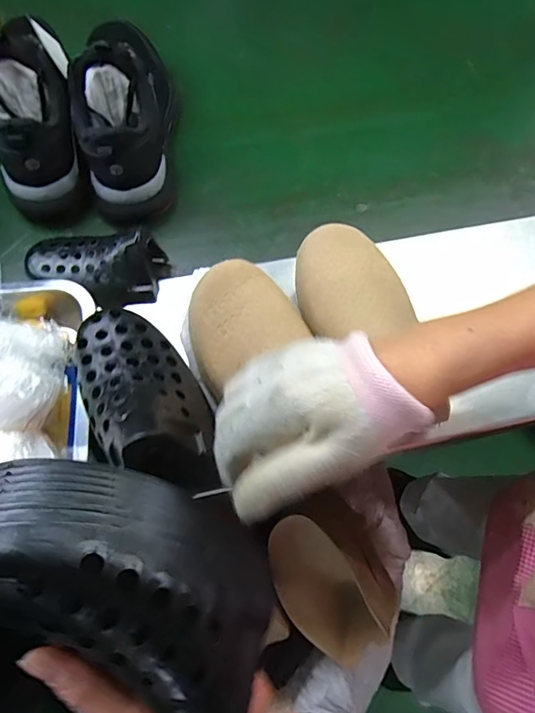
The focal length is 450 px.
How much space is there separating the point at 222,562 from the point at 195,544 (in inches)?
0.67

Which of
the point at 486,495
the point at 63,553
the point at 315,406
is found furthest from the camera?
the point at 486,495

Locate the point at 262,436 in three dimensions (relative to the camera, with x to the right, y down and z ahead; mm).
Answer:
(-3, 42, 240)

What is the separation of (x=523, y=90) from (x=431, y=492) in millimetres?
747

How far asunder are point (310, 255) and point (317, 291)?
0.123 ft

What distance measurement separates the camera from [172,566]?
0.201 m

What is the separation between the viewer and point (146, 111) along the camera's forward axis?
0.525 m

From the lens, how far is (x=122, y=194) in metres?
0.522

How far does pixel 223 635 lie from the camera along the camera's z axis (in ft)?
0.668

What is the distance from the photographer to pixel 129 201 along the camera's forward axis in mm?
531

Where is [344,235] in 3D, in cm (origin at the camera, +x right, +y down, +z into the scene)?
(7.3, -11.5, 42.8)

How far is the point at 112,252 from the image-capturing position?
477 millimetres

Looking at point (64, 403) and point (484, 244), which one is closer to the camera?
point (64, 403)

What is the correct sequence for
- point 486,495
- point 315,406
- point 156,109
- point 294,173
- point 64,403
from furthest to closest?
1. point 486,495
2. point 294,173
3. point 156,109
4. point 64,403
5. point 315,406

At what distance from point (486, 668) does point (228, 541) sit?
552mm

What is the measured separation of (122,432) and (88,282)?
0.254 m

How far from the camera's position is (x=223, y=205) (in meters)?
0.581

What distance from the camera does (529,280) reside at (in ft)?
1.872

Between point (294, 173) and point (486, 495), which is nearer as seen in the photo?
point (294, 173)

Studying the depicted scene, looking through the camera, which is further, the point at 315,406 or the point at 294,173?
the point at 294,173

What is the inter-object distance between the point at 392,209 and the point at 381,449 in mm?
433

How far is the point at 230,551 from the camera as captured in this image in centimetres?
22.8

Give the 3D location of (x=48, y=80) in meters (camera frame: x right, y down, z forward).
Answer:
(-0.249, -0.314, 0.514)
